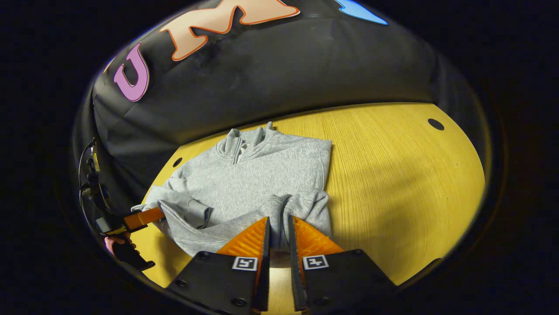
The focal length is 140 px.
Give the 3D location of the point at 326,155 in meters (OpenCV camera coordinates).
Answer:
(0.069, -0.010, 0.203)

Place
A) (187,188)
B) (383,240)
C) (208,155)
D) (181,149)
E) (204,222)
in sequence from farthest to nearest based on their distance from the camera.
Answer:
(181,149) > (208,155) > (187,188) > (204,222) > (383,240)

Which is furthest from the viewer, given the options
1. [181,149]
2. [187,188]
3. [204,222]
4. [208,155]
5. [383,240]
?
[181,149]

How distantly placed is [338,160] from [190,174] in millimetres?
332

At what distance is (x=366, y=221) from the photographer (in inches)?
4.86

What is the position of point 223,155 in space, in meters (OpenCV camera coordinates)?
(-0.129, -0.013, 0.301)

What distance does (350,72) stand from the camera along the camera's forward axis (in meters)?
0.24

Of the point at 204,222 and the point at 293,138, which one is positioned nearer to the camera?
the point at 204,222

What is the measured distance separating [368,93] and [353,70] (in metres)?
0.08

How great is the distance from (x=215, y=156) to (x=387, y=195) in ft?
1.12

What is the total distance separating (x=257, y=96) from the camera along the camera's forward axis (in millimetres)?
333

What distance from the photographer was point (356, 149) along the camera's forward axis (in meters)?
0.20

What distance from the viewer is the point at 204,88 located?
0.31m

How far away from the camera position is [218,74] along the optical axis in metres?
0.28

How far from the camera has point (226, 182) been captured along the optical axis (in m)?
0.24

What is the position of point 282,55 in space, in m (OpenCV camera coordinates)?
(0.005, -0.278, 0.238)

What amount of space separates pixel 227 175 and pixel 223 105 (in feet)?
0.82

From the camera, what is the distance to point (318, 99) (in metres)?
0.32

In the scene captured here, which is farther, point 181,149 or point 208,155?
point 181,149

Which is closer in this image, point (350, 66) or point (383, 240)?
point (383, 240)

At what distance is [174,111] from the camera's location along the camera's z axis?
1.206 ft

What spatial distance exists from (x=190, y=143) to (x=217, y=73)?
35.1cm

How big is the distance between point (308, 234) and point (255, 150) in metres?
0.21
